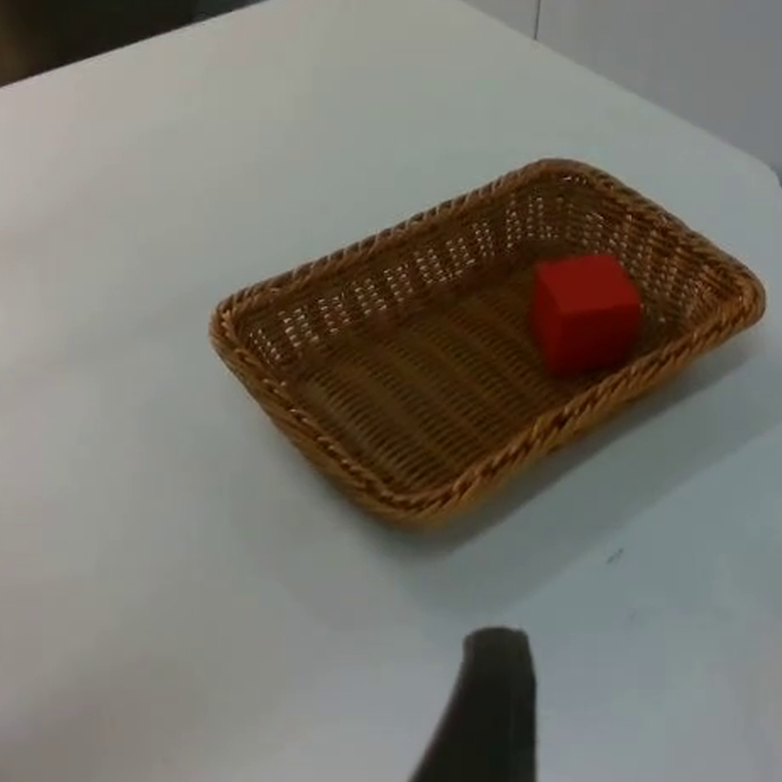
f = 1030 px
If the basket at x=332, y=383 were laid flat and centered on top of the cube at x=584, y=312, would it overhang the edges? yes
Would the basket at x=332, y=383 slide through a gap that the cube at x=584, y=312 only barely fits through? no
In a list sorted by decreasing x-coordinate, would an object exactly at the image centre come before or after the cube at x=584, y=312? after
